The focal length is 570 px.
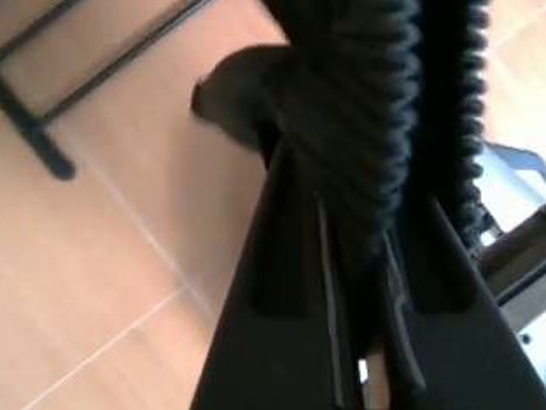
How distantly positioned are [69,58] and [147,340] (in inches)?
24.70

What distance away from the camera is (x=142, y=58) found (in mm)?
1239

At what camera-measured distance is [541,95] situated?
4.087 ft

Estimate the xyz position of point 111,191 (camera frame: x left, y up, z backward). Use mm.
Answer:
(344, 30, -1248)

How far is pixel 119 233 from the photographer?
49.18 inches

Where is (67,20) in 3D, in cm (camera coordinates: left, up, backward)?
(44.2, 39.9, -123.5)

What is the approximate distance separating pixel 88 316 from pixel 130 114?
0.438 metres

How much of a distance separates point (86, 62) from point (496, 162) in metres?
0.863

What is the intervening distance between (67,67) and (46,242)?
378 millimetres

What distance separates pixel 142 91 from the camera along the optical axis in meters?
1.241

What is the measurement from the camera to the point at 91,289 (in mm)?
1253

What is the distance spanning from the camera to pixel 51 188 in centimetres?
125.1

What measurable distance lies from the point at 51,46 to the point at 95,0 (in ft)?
0.447

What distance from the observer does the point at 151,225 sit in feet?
4.093

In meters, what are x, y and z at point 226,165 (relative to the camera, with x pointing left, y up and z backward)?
(0.097, 0.086, -1.243)

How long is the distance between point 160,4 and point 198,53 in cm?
13.5

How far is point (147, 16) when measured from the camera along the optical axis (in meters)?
1.232

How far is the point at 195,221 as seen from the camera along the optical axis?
1247 millimetres
